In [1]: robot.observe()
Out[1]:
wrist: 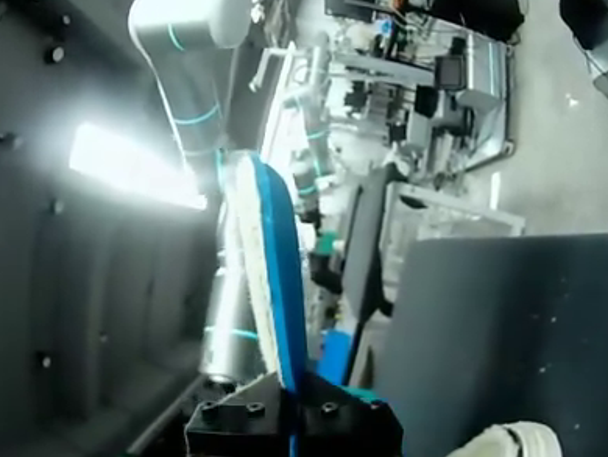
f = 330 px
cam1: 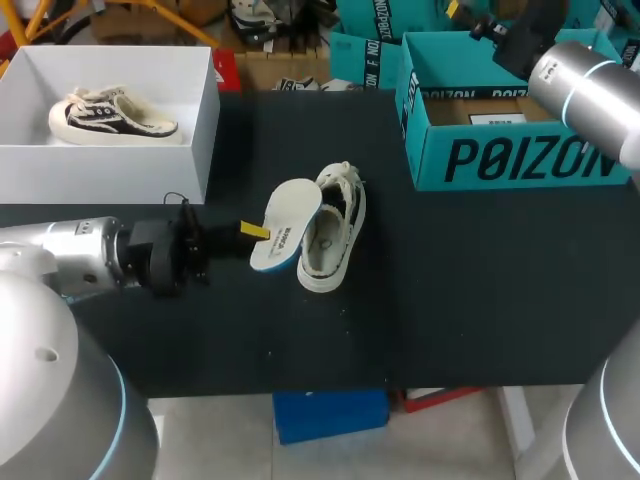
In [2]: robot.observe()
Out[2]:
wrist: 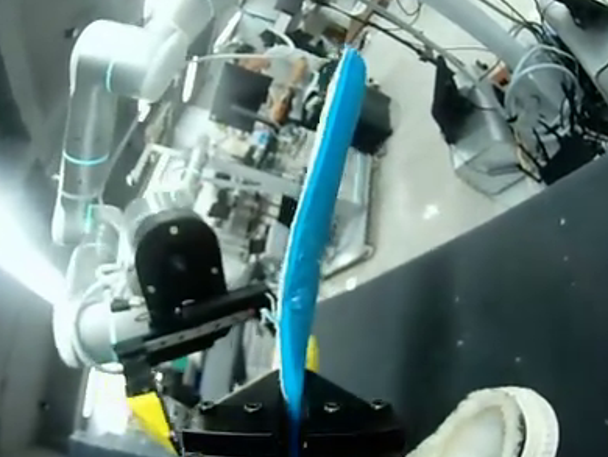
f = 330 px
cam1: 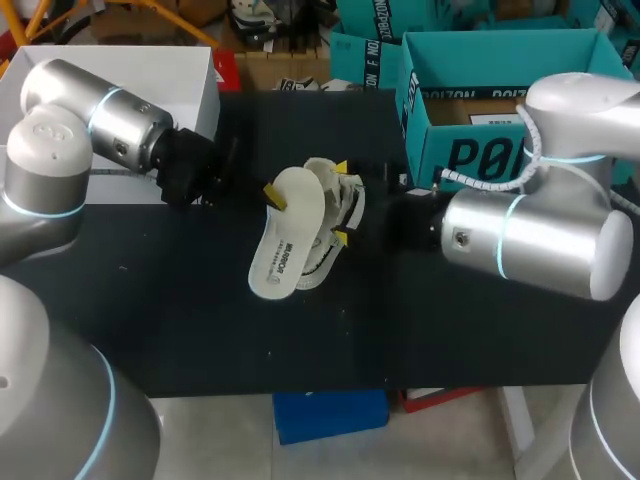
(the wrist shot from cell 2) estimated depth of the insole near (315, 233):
0.10 meters
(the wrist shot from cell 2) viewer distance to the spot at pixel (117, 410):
3.88 meters
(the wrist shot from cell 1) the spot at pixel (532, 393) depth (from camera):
0.20 meters
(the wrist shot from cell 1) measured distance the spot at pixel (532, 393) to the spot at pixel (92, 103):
3.05 meters
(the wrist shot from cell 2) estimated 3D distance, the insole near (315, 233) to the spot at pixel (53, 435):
5.67 meters
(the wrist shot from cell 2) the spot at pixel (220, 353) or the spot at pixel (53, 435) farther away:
the spot at pixel (53, 435)
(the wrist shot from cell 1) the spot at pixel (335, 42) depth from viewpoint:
1.90 meters
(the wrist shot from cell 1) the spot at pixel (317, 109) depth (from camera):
1.45 meters
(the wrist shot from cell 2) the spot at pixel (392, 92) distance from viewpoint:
2.39 meters
